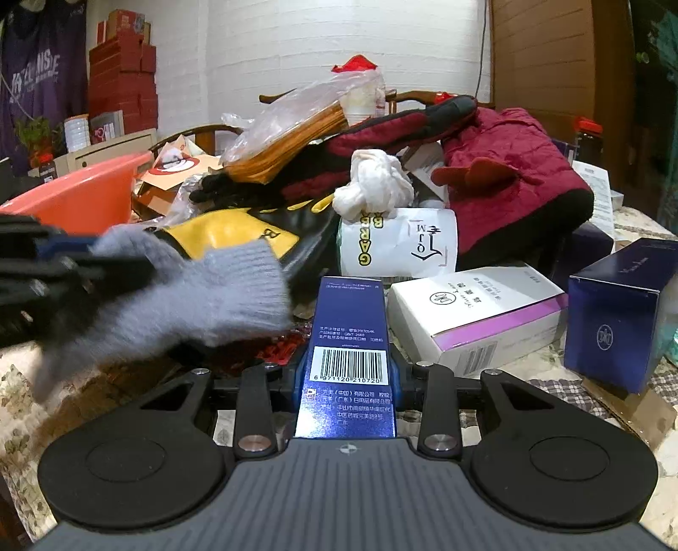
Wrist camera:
camera-to-long dark blue box @ (348, 339) distance - 0.124 metres
camera depth of the spot at pixel (406, 387) - 0.099 metres
the spot at pixel (257, 200)-the spot at pixel (507, 87) closer to camera - The spot at pixel (257, 200)
farther item, the spot at pixel (204, 87) vs the spot at pixel (589, 382) - The spot at pixel (204, 87)
spatial distance the spot at pixel (507, 87) to the long dark blue box @ (348, 339) - 1.514 metres
the spot at pixel (226, 142) vs the spot at pixel (401, 16) nearer - The spot at pixel (401, 16)
distance the spot at pixel (257, 200) to the spot at pixel (204, 87) - 1.574 metres
point-to-point distance the spot at pixel (401, 16)–the spot at pixel (406, 387) - 1.633 metres
